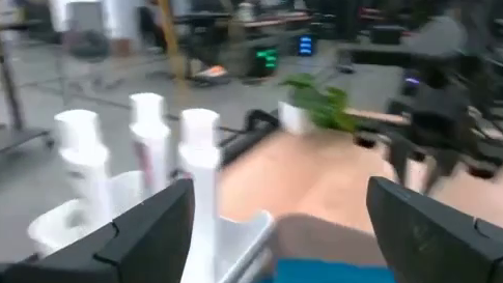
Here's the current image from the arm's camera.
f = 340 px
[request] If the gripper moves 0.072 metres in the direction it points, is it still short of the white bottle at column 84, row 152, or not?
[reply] yes
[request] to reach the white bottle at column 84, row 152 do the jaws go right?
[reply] no
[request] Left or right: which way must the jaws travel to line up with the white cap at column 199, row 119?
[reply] left
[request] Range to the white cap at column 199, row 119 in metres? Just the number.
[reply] 0.279
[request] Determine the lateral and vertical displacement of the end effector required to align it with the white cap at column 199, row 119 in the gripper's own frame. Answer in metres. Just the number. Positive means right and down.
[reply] -0.050, 0.032
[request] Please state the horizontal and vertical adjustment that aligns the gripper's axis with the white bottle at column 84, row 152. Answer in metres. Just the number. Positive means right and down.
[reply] -0.144, 0.056
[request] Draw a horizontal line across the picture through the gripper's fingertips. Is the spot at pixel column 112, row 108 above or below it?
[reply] above
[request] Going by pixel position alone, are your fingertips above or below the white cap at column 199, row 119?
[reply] below
